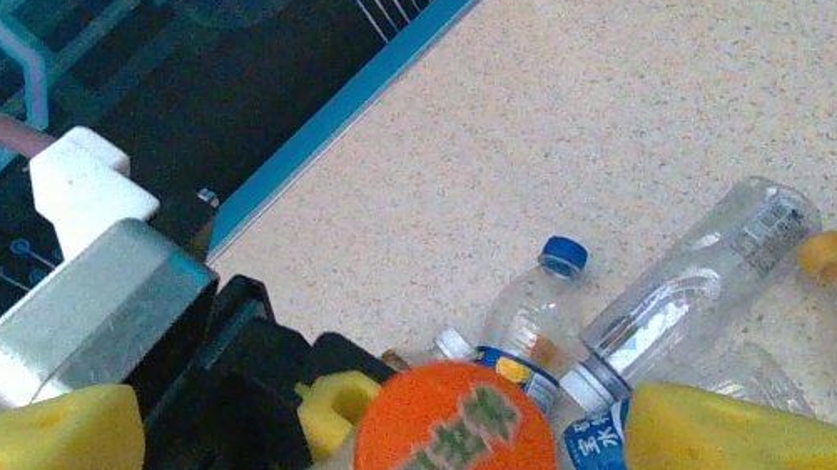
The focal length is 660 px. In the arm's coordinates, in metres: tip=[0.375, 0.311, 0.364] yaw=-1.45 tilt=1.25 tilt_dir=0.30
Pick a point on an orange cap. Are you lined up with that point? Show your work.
Orange cap: at (451, 464)
Where the gripper would land if lowered straight down: (403, 432)
Gap right in the image ≈ 0.006 m
Gap up in the image ≈ -0.005 m
Image right, in the arm's axes = (cos(yaw), sin(yaw)) = (cos(-1.45), sin(-1.45)) = (0.121, -0.993)
Image up, in the arm's axes = (-sin(yaw), cos(yaw)) = (0.993, 0.121)
Move = gap right · image right + gap up · image up = 0.006 · (0.121, -0.993) + (-0.005) · (0.993, 0.121) = (-0.004, -0.007) m
New position = tip + move = (0.375, 0.311) + (-0.004, -0.007) = (0.371, 0.304) m
Distance to move = √((-0.004)² + (-0.007)²) = 0.008 m
Lined up (within 0.02 m)? 0.008 < 0.02, so yes
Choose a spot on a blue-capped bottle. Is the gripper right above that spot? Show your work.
Blue-capped bottle: at (545, 300)
Where the gripper would land if lowered straight down: (403, 432)
Gap right in the image ≈ -0.037 m (as if seen from straight overhead; perspective puts the point's pixel right of the landing spot)
Gap up in the image ≈ 0.197 m
Image right, in the arm's axes = (cos(yaw), sin(yaw)) = (cos(-1.45), sin(-1.45)) = (0.121, -0.993)
Image up, in the arm's axes = (-sin(yaw), cos(yaw)) = (0.993, 0.121)
Move = gap right · image right + gap up · image up = -0.037 · (0.121, -0.993) + 0.197 · (0.993, 0.121) = (0.191, 0.061) m
New position = tip + move = (0.375, 0.311) + (0.191, 0.061) = (0.566, 0.372) m
Distance to move = √(0.191² + 0.061²) = 0.201 m
Lined up (within 0.02 m)? 0.201 ≥ 0.02, so no
